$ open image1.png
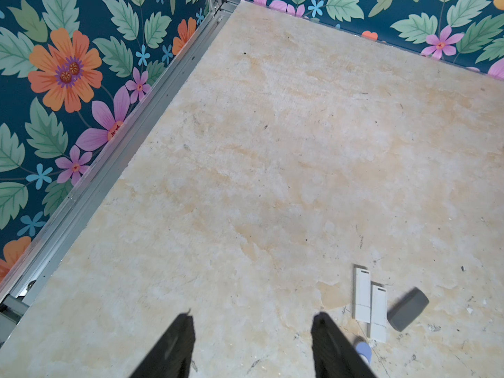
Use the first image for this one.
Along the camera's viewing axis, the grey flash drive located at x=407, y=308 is 26.5 cm out.
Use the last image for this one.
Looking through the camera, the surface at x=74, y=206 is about 35.1 cm away.
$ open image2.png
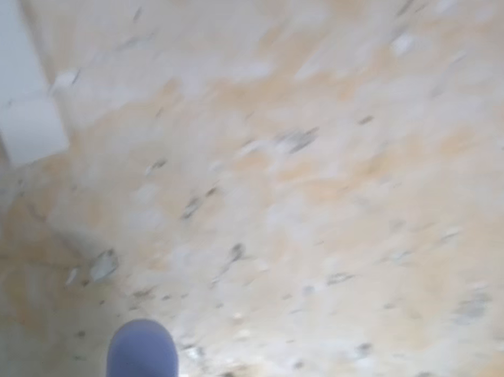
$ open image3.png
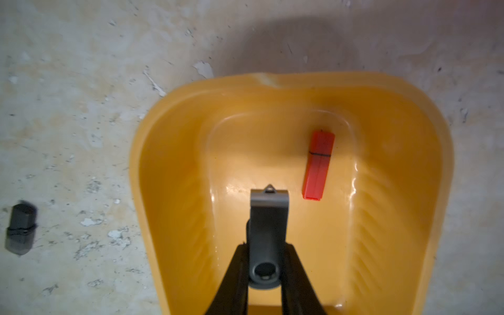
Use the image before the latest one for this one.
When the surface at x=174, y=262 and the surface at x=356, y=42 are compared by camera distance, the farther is the surface at x=356, y=42.
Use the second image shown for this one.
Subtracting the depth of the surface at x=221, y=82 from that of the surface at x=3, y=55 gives -3.0 cm.
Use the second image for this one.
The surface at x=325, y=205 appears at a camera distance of 14.3 cm.
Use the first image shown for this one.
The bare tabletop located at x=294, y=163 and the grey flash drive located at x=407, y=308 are 21.9 cm apart.
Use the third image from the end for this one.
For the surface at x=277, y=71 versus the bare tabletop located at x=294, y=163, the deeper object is the surface at x=277, y=71.
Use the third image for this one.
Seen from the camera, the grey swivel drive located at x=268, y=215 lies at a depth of 7.2 cm.
